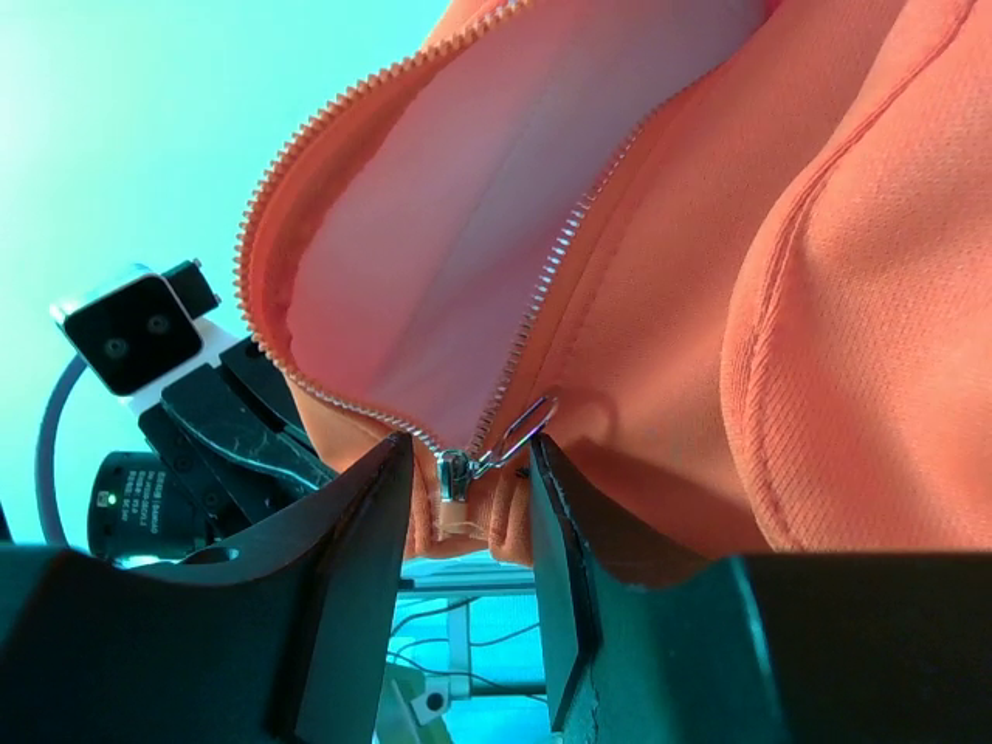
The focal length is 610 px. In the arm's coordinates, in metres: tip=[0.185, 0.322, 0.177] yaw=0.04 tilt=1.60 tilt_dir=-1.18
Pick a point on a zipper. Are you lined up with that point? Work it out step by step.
Zipper: pixel (459, 465)
Spot straight below the gripper: (470, 448)
Gap right in the picture ≈ 0.002 m
Gap up in the picture ≈ 0.004 m
Picture right, in the arm's axes = (cos(yaw), sin(yaw)) = (cos(0.04), sin(0.04)) = (0.999, 0.040)
Picture up, in the arm's axes = (-sin(yaw), cos(yaw)) = (-0.040, 0.999)
Move = gap right × picture right + gap up × picture up = 0.002 × (0.999, 0.040) + 0.004 × (-0.040, 0.999) = (0.002, 0.004) m
Target = tip + move = (0.185, 0.322) + (0.002, 0.004) = (0.187, 0.326) m
Length of the move = √(0.002² + 0.004²) = 0.004 m
Lined up (within 0.02 m)? 0.004 < 0.02, so yes
